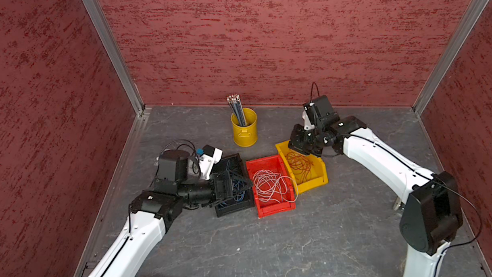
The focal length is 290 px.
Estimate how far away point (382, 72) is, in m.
1.138
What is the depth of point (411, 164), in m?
0.544
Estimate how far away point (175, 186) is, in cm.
61.4
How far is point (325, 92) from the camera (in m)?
1.212
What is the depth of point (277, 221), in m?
0.919
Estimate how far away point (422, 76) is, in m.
1.154
